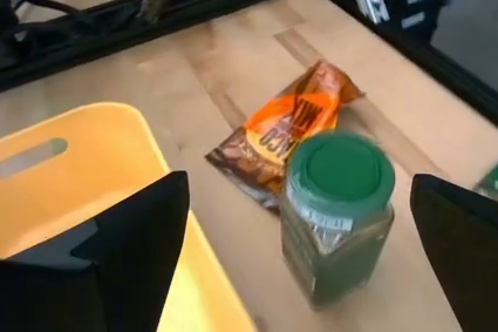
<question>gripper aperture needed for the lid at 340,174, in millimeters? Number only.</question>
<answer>44</answer>
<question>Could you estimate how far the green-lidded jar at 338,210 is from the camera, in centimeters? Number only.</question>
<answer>15.3</answer>
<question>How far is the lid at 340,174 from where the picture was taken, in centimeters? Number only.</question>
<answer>16.0</answer>
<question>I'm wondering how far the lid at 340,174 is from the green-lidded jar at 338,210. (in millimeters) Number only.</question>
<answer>16</answer>
